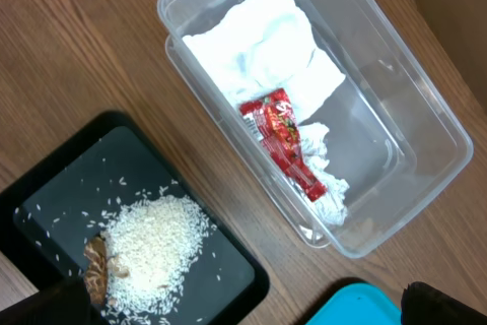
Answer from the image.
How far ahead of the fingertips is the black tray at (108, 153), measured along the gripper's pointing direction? 29 centimeters
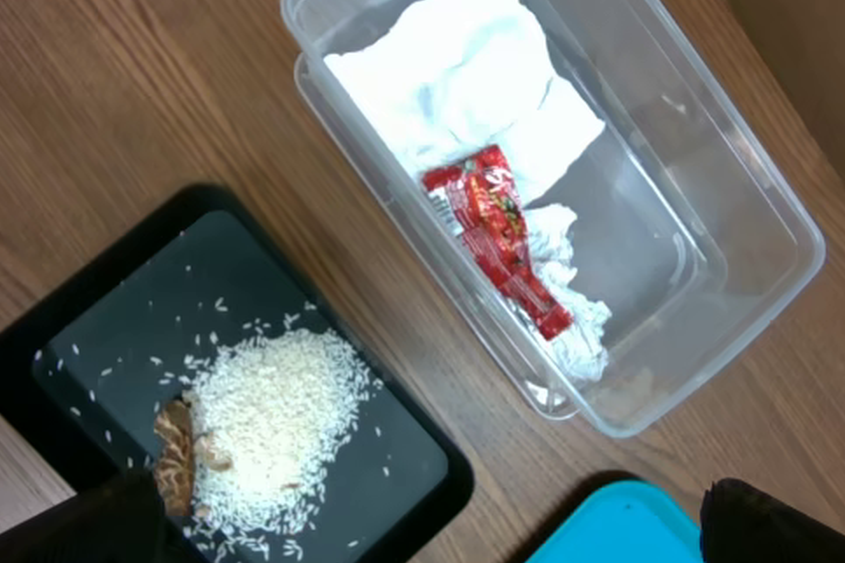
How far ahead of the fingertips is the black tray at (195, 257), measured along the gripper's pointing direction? 29 centimeters
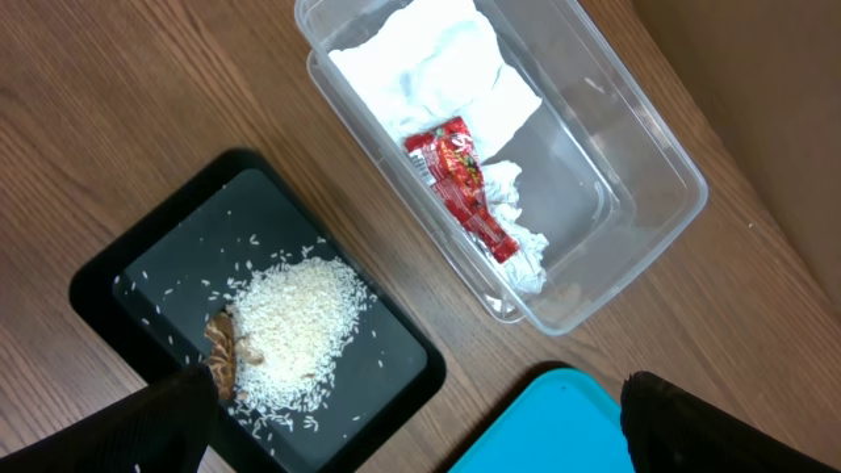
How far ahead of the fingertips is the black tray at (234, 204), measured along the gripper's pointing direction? 29 centimeters
